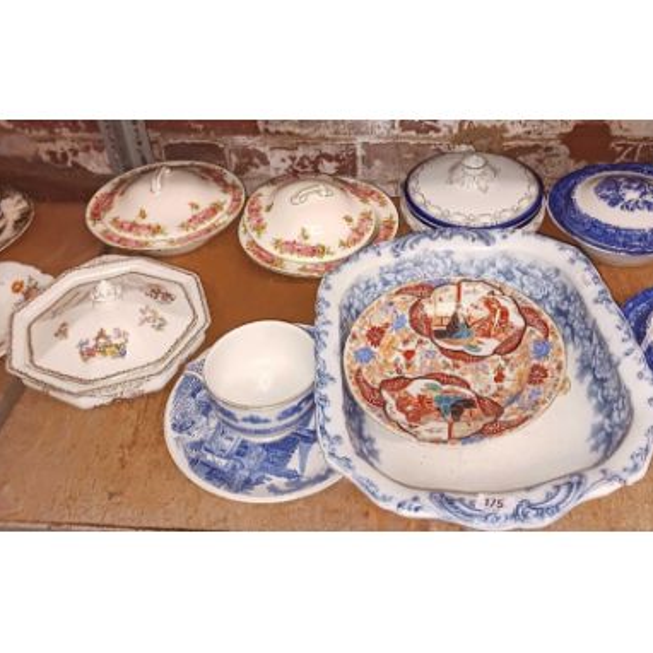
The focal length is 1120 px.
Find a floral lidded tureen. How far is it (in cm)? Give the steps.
Position in the image: (108, 330)
Edge pixels: (7, 363), (204, 300)
Size in the image = sqrt((204 - 7)^2 + (363 - 300)^2) = 207 px
Actual size ≈ 25.0 cm
Depth = focal length * actual size / size in the image = 1120 * 25.0 / 207 = 135.3 cm
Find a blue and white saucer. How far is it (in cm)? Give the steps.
Position in the image: (240, 453)
Edge pixels: (164, 417), (322, 489)
Size in the image = sqrt((322 - 164)^2 + (489 - 417)^2) = 174 px
Actual size ≈ 19.9 cm
Depth = focal length * actual size / size in the image = 1120 * 19.9 / 174 = 128.1 cm
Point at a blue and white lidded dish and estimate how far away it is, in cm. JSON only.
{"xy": [628, 212], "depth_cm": 147.5}
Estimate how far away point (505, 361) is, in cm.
134.2
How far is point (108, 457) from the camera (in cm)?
131.0
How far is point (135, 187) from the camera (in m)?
1.527
